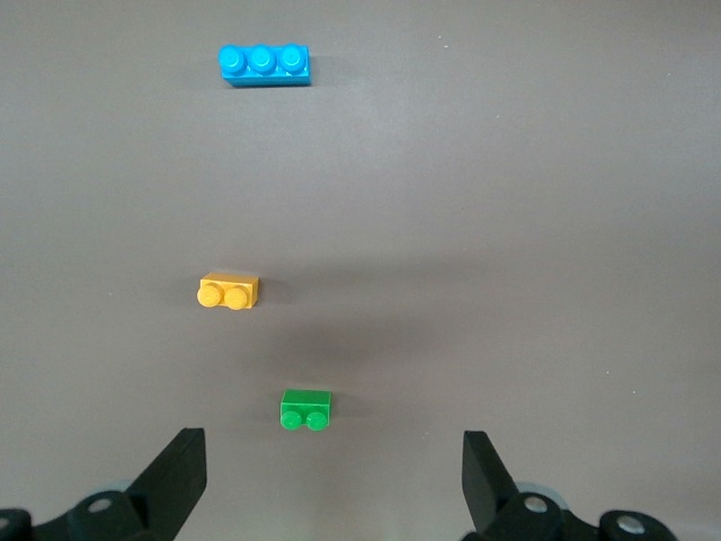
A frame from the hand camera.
**Measured from the camera's view, what's the offset of the blue brick located at <261, 64> from the yellow block located at <233, 292> in left/right, up/down and forward/back?**
Right 46 millimeters, then up 243 millimeters, then back 56 millimeters.

**If someone slid the blue brick located at <261, 64> over to the green brick located at <306, 408>, would it travel up or down in the frame?**
Down.

**Is the gripper located right or left of the green brick located at <306, 408> in the camera view?**
Right.

